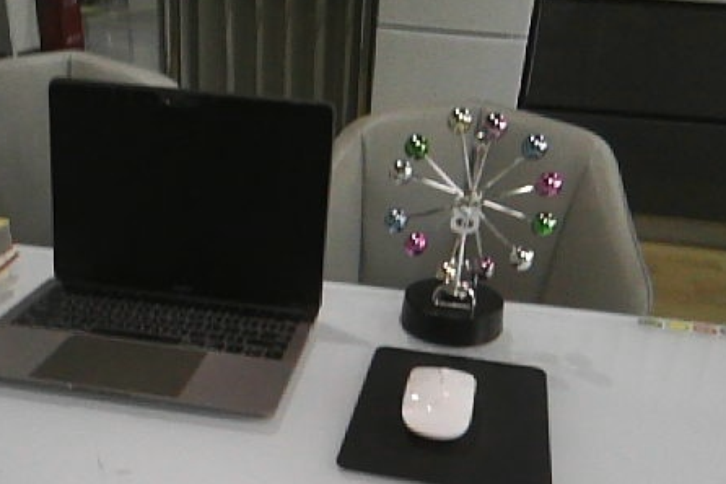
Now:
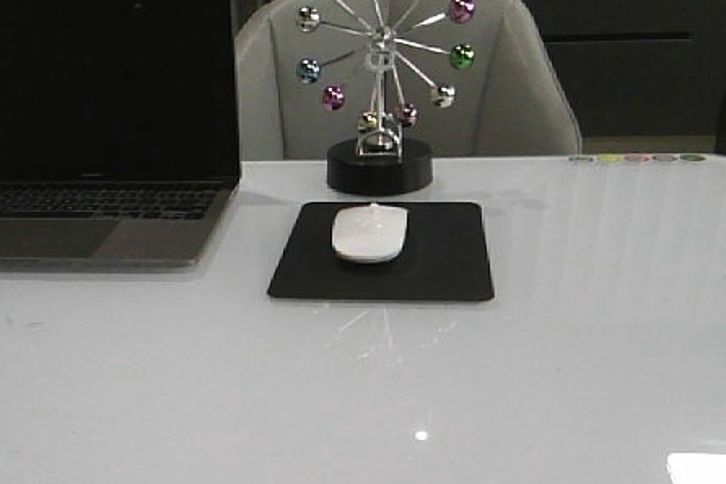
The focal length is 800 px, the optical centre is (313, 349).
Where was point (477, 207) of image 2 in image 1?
[543, 375]
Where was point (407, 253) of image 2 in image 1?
[472, 431]
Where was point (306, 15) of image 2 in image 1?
[400, 169]
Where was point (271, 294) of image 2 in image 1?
[340, 463]
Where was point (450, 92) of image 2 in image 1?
[528, 256]
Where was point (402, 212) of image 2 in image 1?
[471, 383]
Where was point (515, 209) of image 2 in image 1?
[580, 382]
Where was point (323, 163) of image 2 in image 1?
[399, 296]
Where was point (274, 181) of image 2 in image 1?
[351, 312]
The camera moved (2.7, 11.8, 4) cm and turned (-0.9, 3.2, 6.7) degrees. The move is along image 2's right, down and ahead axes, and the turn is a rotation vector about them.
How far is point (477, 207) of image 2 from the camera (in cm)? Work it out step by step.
Match in image 1: (543, 375)
Lens distortion: small
Corrected for the turn = (543, 375) rotated by (0.9, -3.2, -6.7) degrees = (496, 338)
Shift in y = 338 − 207 = 131 px
Pixels from centre = 338 − 349 = -11 px
Depth = (focal length × move down − pixels from centre × move ahead) ÷ shift = (800 × 11.8 − (-11) × 4) ÷ 131 = (9440 − (-44)) ÷ 131 = 9484 ÷ 131 = 72.4 cm
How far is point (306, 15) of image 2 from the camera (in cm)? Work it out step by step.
Match in image 1: (400, 169)
Lens distortion: small
Corrected for the turn = (400, 169) rotated by (0.9, -3.2, -6.7) degrees = (333, 150)
Shift in y = 150 − 15 = 135 px
Pixels from centre = 150 − 349 = -199 px
Depth = (focal length × move down − pixels from centre × move ahead) ÷ shift = (800 × 11.8 − (-199) × 4) ÷ 135 = (9440 − (-796)) ÷ 135 = 10236 ÷ 135 = 75.8 cm
